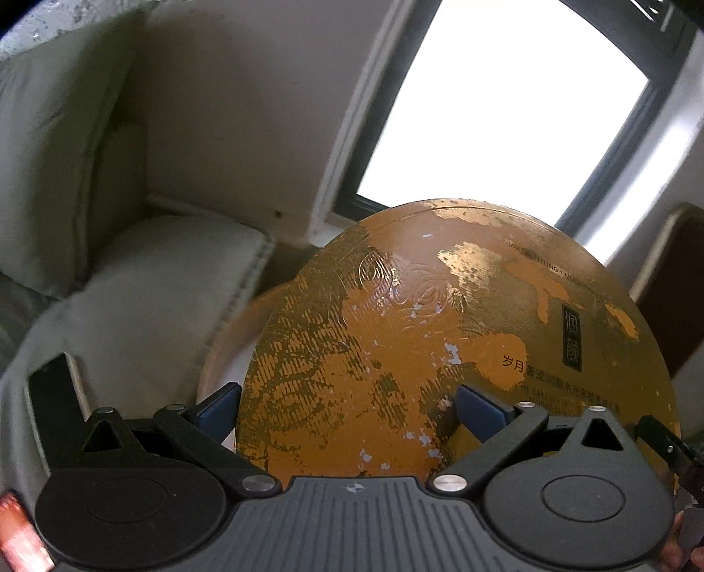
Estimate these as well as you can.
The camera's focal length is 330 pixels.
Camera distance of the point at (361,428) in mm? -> 132 mm.
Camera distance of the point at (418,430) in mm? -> 136 mm.
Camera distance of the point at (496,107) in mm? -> 466 mm.
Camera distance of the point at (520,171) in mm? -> 543 mm.
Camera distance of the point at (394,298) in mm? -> 168 mm.
